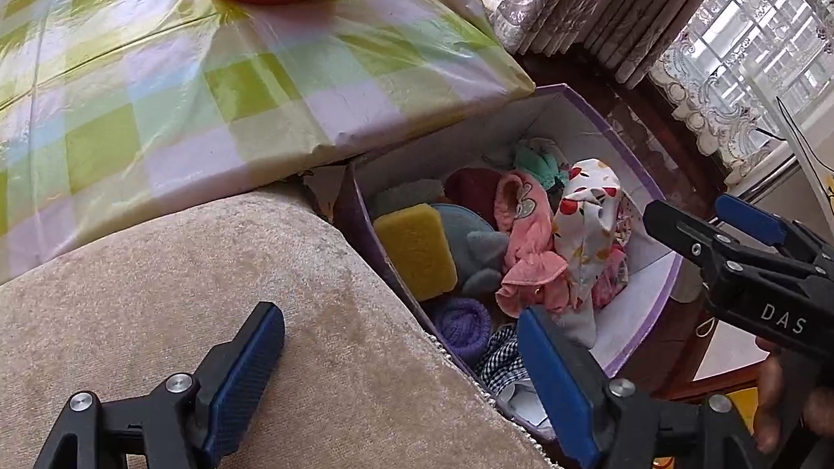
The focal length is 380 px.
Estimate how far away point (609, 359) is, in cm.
25.5
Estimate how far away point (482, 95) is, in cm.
29.2
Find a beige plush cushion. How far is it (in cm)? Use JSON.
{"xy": [373, 463], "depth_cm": 9.8}
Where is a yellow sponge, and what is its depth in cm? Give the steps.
Pixel: (410, 234)
Endpoints: (402, 209), (435, 296)
Size in the image = sqrt((435 - 402)^2 + (296 - 209)^2) = 93 px
Actual size: about 6.6 cm
Distance = focal length * actual size / size in the image = 380 * 6.6 / 93 = 27.0 cm
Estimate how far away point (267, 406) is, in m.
0.10
